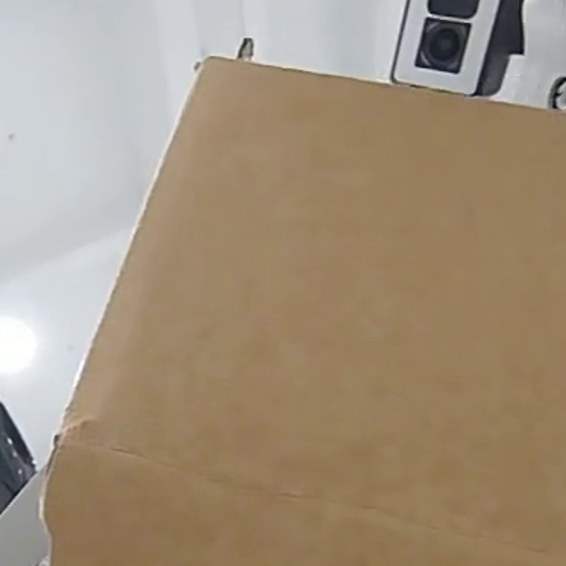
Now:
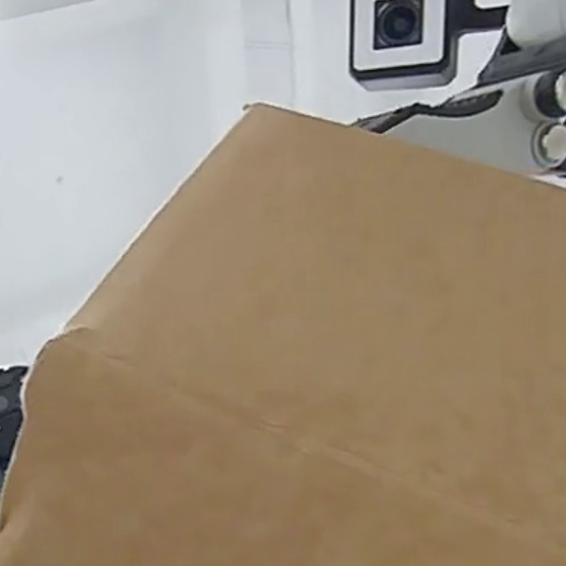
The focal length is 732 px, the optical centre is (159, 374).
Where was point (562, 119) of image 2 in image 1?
moved
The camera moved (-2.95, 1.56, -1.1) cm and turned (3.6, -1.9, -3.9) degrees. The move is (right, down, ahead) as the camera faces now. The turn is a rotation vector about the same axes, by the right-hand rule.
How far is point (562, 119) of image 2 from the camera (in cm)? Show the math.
Same point in image 1: it moved, so can't triangulate
Estimated depth ≈ 15.1 cm
